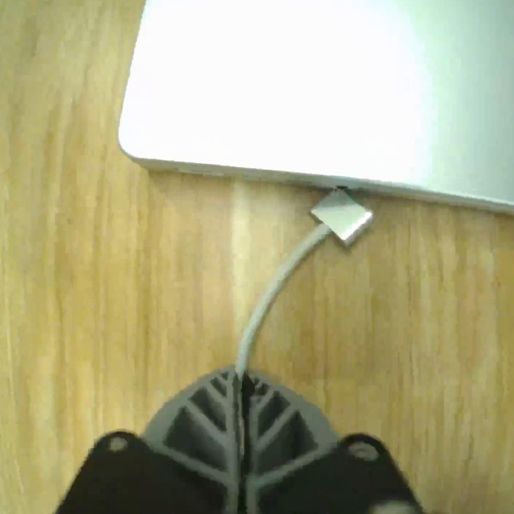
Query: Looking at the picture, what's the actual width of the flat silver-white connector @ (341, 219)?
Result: My estimate is 16 millimetres.
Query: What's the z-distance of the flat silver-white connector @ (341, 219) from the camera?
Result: The flat silver-white connector @ (341, 219) sits about 110 millimetres away.
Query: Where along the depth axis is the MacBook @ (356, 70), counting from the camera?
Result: I'd say 100 millimetres.
